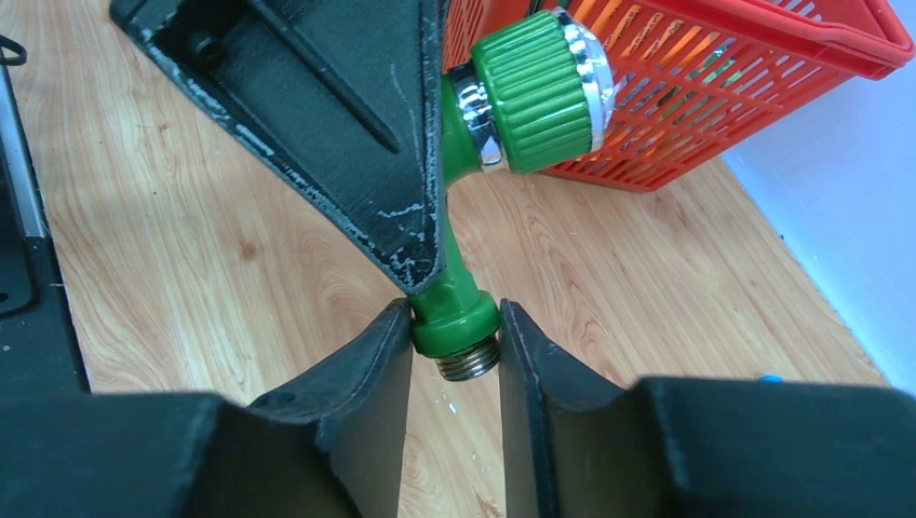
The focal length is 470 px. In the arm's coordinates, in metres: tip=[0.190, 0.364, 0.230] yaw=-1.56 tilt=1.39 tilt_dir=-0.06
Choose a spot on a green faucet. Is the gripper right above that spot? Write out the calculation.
Green faucet: pixel (529, 94)
Spot straight below the gripper: (347, 420)
Gap right in the picture ~ 0.003 m
Gap up in the picture ~ 0.030 m
Picture right, in the arm's axes = (cos(yaw), sin(yaw)) = (cos(-1.56), sin(-1.56)) = (0.011, -1.000)
Picture up, in the arm's axes = (-sin(yaw), cos(yaw)) = (1.000, 0.011)
Move = gap right * picture right + gap up * picture up = 0.003 * (0.011, -1.000) + 0.030 * (1.000, 0.011) = (0.030, -0.003) m
Goal = tip + move = (0.190, 0.364) + (0.030, -0.003) = (0.220, 0.361) m
Length of the move = sqrt(0.030**2 + (-0.003)**2) = 0.030 m
Lined up (within 0.02 m)? 0.030 >= 0.02, so no
